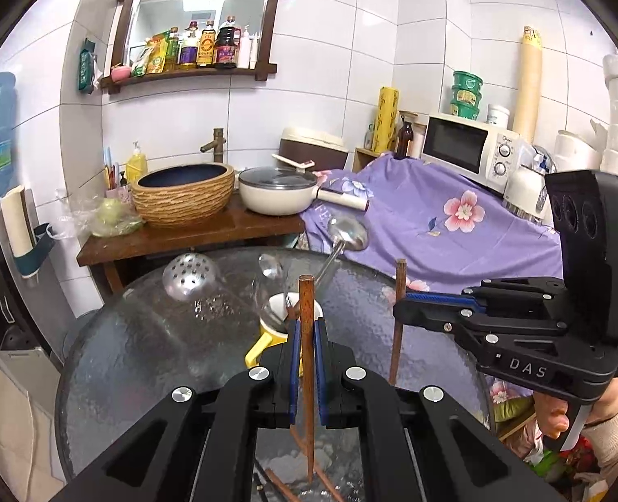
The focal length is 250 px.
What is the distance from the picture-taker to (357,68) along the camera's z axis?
1059mm

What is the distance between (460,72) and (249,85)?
37.50 inches

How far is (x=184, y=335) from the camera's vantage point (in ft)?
1.274

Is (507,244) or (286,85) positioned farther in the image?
(286,85)

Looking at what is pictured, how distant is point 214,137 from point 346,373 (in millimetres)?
1067

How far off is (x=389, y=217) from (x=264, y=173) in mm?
473

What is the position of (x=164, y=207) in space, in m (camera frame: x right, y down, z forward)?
(-0.434, -0.134, 0.658)

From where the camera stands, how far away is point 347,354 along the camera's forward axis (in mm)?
92

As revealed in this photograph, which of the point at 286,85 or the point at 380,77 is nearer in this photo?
the point at 286,85

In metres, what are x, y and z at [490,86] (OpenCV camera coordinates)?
(0.881, -0.818, 0.778)

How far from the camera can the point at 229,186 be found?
2.620 feet

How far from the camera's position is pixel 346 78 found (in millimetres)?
1072

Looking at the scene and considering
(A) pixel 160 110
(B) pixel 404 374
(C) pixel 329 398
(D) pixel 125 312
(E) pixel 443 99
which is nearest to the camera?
(C) pixel 329 398

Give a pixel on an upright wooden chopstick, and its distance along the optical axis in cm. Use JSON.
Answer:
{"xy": [307, 312], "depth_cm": 11.9}

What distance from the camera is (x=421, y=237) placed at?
806 millimetres

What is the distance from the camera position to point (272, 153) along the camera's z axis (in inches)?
45.04

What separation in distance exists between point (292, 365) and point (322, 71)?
1321mm

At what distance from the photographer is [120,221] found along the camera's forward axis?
0.658 meters
